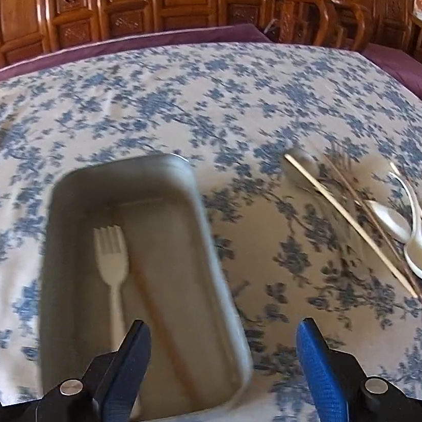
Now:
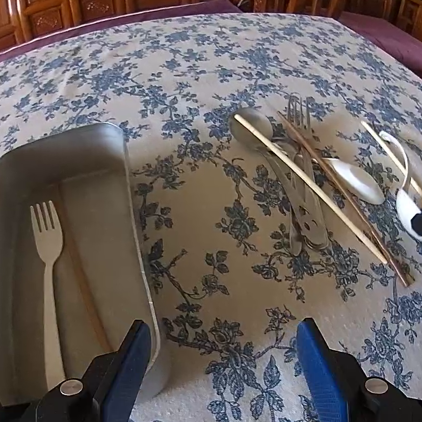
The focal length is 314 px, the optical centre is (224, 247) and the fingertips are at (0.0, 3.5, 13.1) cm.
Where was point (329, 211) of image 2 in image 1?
[369, 249]
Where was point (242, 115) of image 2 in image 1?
[292, 156]
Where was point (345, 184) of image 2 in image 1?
[383, 225]
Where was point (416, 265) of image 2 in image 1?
out of view
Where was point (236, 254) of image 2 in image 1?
[292, 286]
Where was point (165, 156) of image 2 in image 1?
[221, 189]
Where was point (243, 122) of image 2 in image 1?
[294, 162]
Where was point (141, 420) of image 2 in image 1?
out of view
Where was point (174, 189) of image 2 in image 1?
[232, 222]
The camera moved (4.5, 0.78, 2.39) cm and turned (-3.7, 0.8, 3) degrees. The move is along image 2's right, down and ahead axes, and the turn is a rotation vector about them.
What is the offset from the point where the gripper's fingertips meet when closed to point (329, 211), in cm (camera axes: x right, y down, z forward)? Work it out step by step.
Match in image 1: (369, 249)
Lens distortion: too large to triangulate
Depth by eye ~ 25.7 cm
Right of the camera ~ 9.0 cm
Down from the camera ~ -3.1 cm
From the fingertips = (right, down, depth) - fingertips = (9.0, -3.1, 25.7) - (0.0, 3.5, 13.1) = (9.0, -6.6, 12.6) cm
Is that point where the fingertips would close? no
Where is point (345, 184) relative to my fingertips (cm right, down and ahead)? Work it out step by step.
Match in image 1: (383, 225)
Lens distortion: too large to triangulate
Depth by eye ~ 26.4 cm
Right of the camera ~ 10.8 cm
Down from the camera ~ -5.7 cm
From the fingertips = (right, down, depth) - fingertips = (10.8, -5.7, 26.4) - (0.0, 3.5, 13.1) = (10.8, -9.2, 13.3) cm
Is that point where the fingertips would close? no
